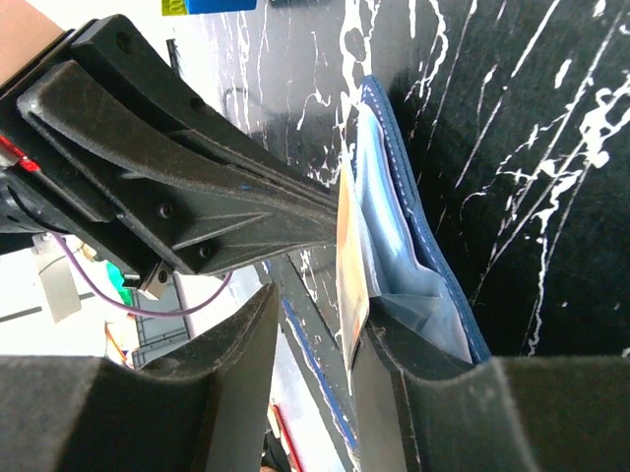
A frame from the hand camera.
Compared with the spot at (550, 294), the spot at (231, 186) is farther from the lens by 5 cm.
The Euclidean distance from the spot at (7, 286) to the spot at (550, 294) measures 342 cm.
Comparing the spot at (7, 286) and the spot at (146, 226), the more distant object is the spot at (7, 286).
